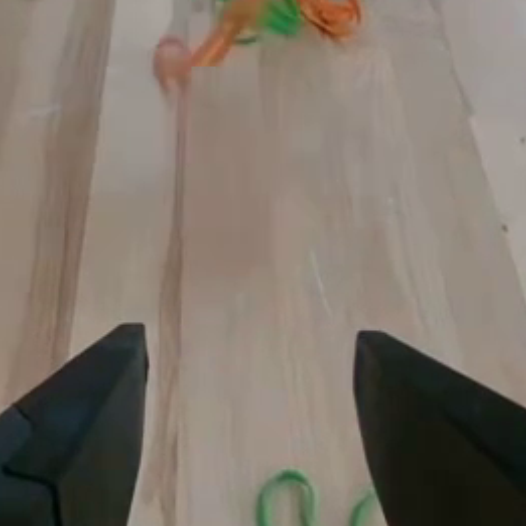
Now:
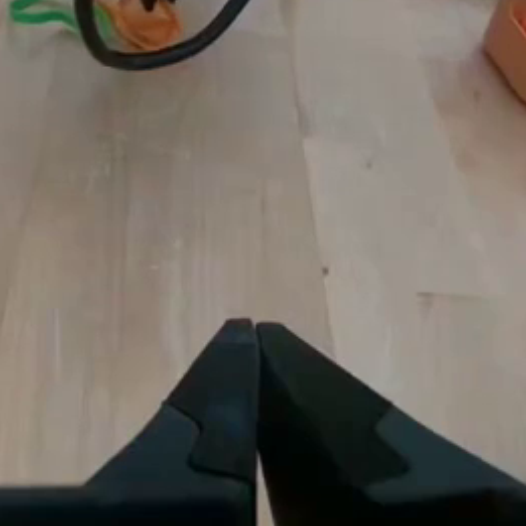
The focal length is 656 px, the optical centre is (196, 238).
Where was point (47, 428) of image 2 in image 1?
[326, 341]
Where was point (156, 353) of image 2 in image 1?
[392, 288]
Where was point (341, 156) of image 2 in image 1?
[500, 132]
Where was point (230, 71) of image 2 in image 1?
[399, 54]
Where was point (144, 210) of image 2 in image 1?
[358, 172]
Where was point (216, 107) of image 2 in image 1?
[394, 86]
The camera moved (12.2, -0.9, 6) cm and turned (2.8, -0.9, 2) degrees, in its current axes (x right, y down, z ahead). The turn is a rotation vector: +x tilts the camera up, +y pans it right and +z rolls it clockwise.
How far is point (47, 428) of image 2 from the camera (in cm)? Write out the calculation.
Match in image 1: (326, 341)
Lens distortion: small
Corrected for the turn = (326, 341) rotated by (-2.8, 0.9, -2) degrees = (342, 370)
Shift in x = 342 − 47 = 295 px
Pixels from centre = 342 − 196 = 146 px
Depth = (focal length × move right − pixels from centre × move ahead) ÷ shift = (656 × 12.2 − 146 × 6) ÷ 295 = (8003.2 − 876) ÷ 295 = 7127.2 ÷ 295 = 24.2 cm
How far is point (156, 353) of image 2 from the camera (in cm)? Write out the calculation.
Match in image 1: (392, 288)
Lens distortion: small
Corrected for the turn = (392, 288) rotated by (-2.8, 0.9, -2) degrees = (406, 314)
Shift in x = 406 − 156 = 250 px
Pixels from centre = 406 − 196 = 210 px
Depth = (focal length × move right − pixels from centre × move ahead) ÷ shift = (656 × 12.2 − 210 × 6) ÷ 250 = (8003.2 − 1260) ÷ 250 = 6743.2 ÷ 250 = 27.0 cm
